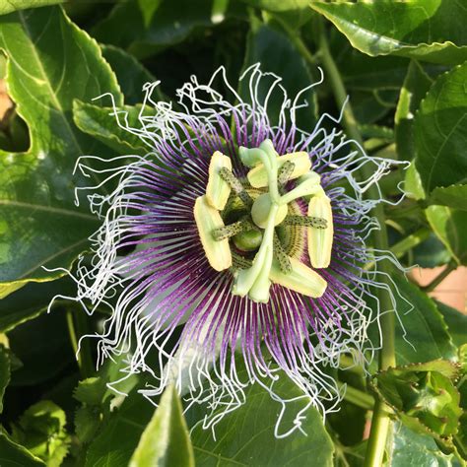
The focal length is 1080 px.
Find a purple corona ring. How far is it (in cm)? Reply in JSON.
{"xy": [233, 248], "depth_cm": 21.7}
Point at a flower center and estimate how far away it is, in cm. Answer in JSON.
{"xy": [265, 223], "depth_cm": 20.6}
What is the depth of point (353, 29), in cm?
20.4
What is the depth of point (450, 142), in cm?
22.1
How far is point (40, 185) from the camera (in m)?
0.218
